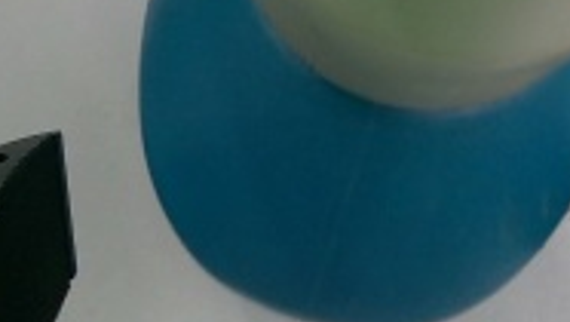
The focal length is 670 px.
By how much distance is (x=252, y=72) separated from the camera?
0.063m

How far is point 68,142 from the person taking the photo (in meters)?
0.229

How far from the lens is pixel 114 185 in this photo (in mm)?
227

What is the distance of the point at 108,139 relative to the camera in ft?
0.752

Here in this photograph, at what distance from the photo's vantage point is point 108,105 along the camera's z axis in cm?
23.1

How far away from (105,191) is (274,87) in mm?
176

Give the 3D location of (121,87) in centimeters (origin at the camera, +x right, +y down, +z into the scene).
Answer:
(-5.8, -2.6, 23.3)

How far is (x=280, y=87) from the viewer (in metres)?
0.062

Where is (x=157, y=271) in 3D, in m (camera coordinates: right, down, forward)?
(-0.042, 0.036, 0.223)

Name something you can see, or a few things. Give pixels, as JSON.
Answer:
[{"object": "blue bottle", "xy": [366, 173]}]

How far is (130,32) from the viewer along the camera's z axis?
9.30 inches

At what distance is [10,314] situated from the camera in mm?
79
